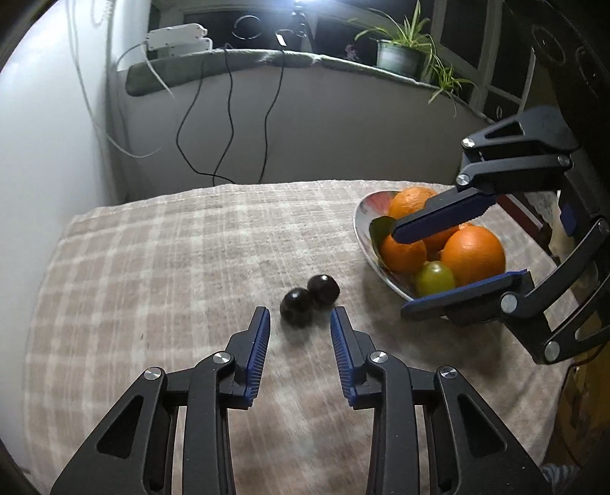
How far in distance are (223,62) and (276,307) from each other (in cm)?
48.8

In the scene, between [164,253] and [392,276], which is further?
[164,253]

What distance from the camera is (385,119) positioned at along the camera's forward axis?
21.95 inches

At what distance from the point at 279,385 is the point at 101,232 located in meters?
0.254

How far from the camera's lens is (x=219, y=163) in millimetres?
500

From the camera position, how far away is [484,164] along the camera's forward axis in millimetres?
84

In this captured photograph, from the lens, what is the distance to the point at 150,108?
0.356 metres

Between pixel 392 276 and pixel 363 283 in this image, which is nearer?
pixel 392 276

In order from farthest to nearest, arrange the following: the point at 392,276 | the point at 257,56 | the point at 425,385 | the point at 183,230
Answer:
the point at 257,56
the point at 183,230
the point at 392,276
the point at 425,385

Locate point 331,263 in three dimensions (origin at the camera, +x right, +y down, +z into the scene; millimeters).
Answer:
(27, 9, 213)

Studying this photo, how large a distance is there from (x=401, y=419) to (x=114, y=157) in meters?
0.624

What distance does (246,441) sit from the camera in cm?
10.1

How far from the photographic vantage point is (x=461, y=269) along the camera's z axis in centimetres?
14.9

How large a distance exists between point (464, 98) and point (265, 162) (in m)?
2.028

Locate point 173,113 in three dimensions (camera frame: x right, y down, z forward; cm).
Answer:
(-27.3, -29.9, 38.1)

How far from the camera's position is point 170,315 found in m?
0.154

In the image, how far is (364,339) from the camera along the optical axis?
0.095 m

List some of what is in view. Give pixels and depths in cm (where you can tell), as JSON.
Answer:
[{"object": "white plate", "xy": [365, 225]}, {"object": "power strip", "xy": [178, 36]}, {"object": "green fruit", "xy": [435, 278], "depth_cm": 14.9}, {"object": "potted plant", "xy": [400, 57]}, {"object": "checked tablecloth", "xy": [160, 266], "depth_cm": 18.3}]
